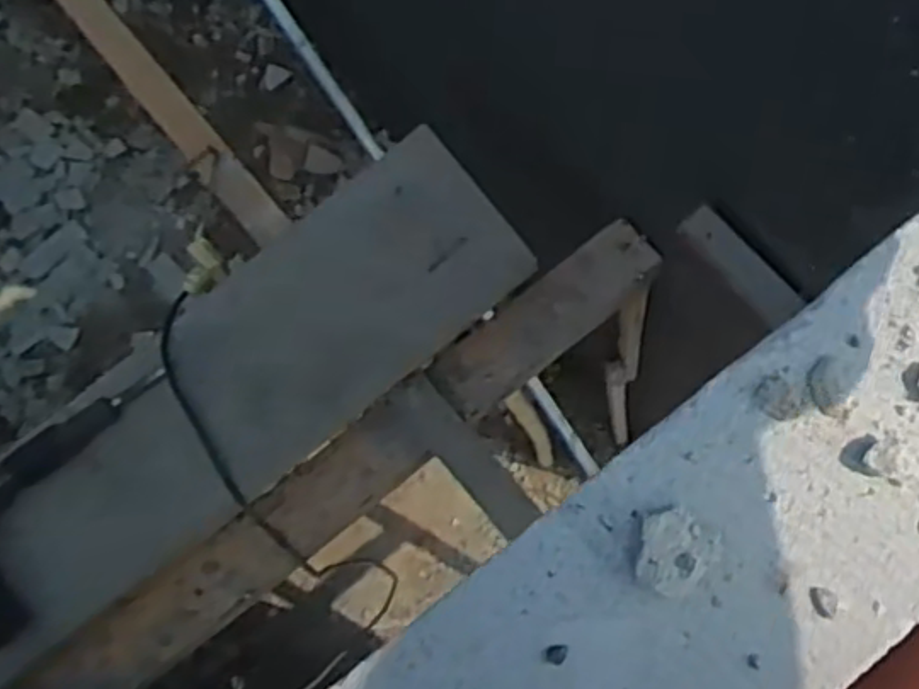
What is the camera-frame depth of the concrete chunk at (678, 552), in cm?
30.6
